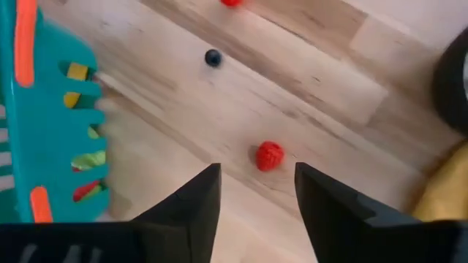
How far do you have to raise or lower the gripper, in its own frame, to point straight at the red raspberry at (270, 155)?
Down: 0.035 meters

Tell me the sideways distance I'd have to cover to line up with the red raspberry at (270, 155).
Right: 0.016 meters

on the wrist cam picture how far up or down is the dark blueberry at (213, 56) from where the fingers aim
Up: 0.044 meters

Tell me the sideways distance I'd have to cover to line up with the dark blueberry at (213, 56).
Left: 0.034 meters

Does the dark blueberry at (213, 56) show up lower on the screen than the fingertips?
No

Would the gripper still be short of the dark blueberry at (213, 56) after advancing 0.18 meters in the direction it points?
No

